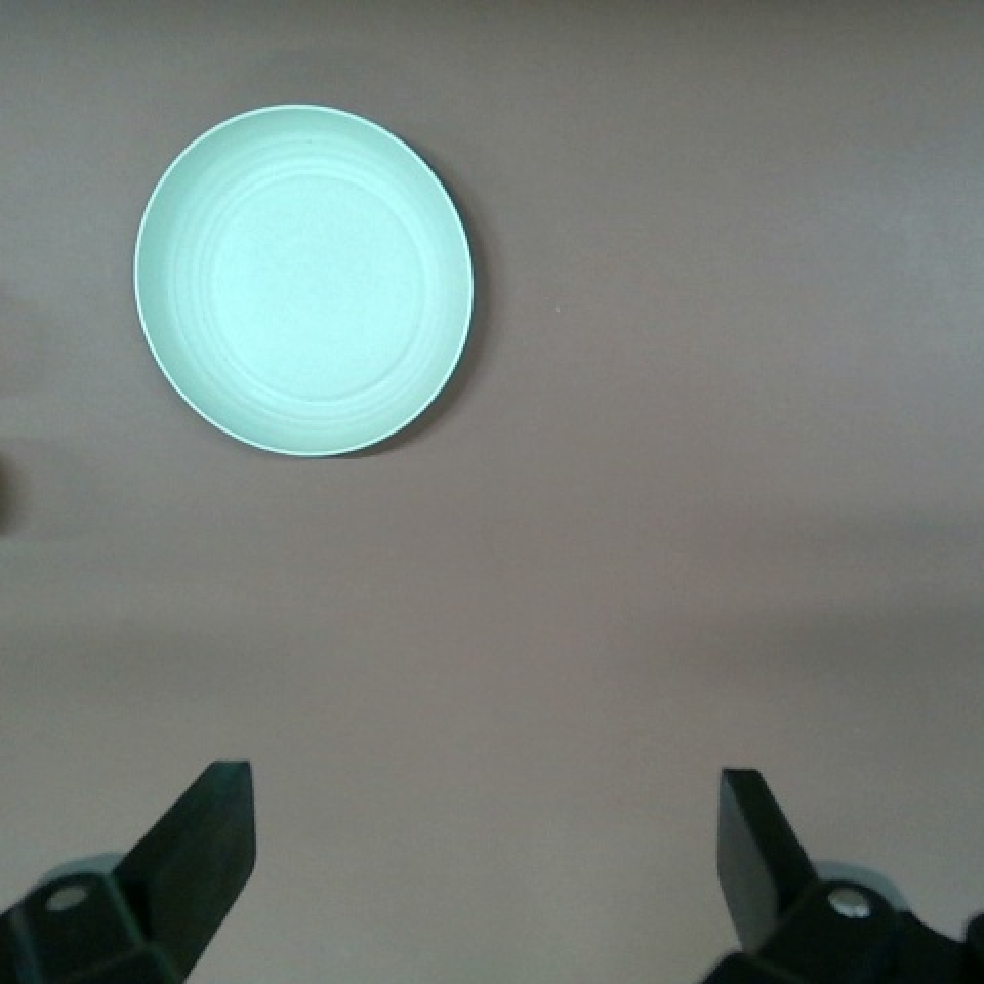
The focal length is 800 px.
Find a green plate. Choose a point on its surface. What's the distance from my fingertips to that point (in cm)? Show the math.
Where the fingertips would meet: pixel (494, 784), depth: about 16.4 cm
Green plate: pixel (306, 275), depth: about 54.3 cm
Ahead = object depth - fingertip depth = 54.3 - 16.4 = 37.9 cm
Right of the fingertips: about -15.4 cm
Down from the fingertips: about -21.0 cm
Distance = sqrt(ahead^2 + right^2 + down^2) = sqrt(37.9^2 + (-15.4)^2 + (-21.0)^2) = 46.0 cm
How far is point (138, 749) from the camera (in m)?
0.605
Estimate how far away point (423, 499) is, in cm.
56.7
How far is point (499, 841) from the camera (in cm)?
60.5
